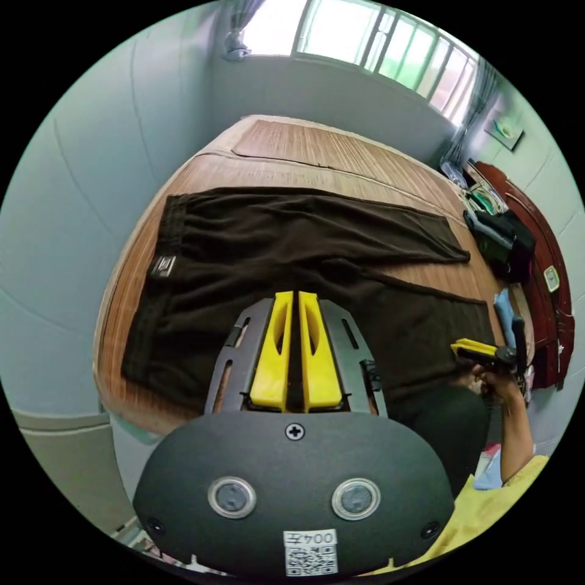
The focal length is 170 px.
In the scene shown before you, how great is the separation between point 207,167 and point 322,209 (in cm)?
38.1

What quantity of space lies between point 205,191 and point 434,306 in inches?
24.98

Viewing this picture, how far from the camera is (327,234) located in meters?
0.354

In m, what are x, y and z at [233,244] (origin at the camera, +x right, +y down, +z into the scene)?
(-0.117, -0.103, 0.309)

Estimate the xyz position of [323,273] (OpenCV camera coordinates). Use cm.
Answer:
(5.4, -4.6, 31.1)

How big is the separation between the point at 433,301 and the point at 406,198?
1.533 ft

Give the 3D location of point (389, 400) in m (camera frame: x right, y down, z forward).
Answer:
(0.175, 0.187, 0.253)

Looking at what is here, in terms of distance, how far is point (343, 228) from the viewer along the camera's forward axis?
36.7 cm

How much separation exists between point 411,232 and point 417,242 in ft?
0.118

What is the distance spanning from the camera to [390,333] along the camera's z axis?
0.986 ft

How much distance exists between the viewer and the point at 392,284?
339 millimetres

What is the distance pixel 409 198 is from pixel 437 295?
464 millimetres

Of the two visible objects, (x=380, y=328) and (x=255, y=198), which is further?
(x=255, y=198)

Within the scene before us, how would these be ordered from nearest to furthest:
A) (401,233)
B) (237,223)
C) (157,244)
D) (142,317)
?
(142,317) → (157,244) → (237,223) → (401,233)

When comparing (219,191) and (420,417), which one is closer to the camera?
(420,417)

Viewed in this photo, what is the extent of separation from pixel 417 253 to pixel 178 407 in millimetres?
634

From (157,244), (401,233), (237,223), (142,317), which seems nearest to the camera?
(142,317)

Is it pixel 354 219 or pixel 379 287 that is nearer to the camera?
pixel 379 287

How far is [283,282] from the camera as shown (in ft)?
0.965

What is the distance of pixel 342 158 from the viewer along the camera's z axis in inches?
22.79

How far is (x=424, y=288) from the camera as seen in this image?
35.8 cm

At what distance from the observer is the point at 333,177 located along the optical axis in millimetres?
488

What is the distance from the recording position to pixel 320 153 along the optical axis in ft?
1.860
